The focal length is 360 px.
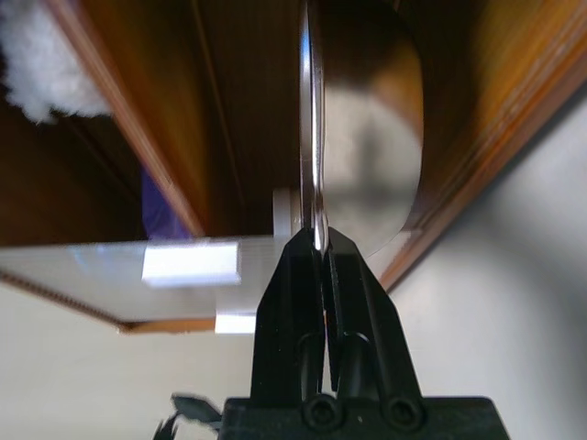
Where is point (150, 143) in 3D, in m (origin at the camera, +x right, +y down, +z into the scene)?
(-0.066, -0.037, 0.174)

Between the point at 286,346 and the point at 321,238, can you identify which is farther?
the point at 321,238

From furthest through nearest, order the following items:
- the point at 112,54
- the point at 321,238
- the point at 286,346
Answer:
the point at 112,54, the point at 321,238, the point at 286,346

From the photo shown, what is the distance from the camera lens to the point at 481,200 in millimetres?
190

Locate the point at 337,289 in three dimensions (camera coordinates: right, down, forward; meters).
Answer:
(0.011, 0.016, 0.081)

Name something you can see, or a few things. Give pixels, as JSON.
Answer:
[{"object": "bowl", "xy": [362, 137]}]

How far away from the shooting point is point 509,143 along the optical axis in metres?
0.154

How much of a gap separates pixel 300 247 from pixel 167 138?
0.433 feet

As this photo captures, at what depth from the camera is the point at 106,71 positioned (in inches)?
5.42

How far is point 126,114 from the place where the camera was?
15.5 centimetres

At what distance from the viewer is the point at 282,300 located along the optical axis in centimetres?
8.1

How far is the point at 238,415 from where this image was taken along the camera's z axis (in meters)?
0.060

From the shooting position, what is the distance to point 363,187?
4.86 inches

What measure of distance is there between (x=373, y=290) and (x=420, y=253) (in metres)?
0.206

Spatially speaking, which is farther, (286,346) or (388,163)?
(388,163)

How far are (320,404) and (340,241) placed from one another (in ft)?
0.146

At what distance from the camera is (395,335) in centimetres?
7.2

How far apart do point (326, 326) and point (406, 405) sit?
0.024 m
